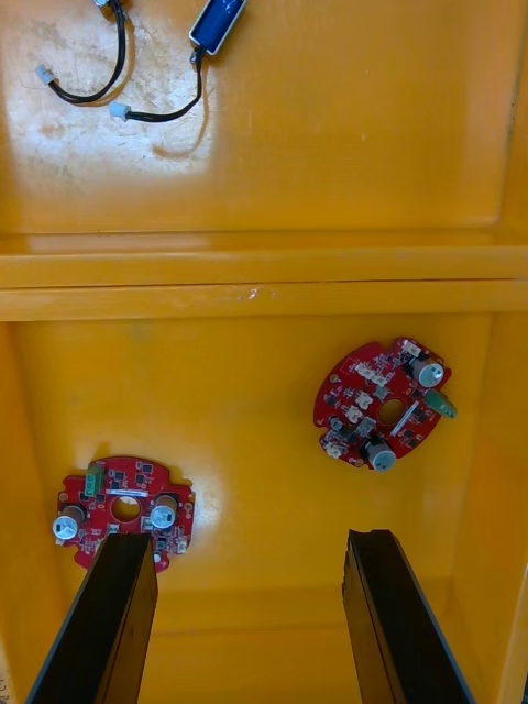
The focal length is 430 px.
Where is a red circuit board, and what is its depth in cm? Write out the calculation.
Pixel: (143, 482)
Edges: (57, 510), (192, 516)
Size in pixels = sqrt((192 - 57)^2 + (516 - 510)^2) = 135 px
Actual size: about 9.1 cm
Depth = focal length * actual size / size in pixels = 430 * 9.1 / 135 = 29.0 cm
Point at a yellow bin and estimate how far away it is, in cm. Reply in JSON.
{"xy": [204, 297], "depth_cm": 19.6}
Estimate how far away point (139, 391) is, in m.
0.275
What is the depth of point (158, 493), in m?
0.292
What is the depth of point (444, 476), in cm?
30.6
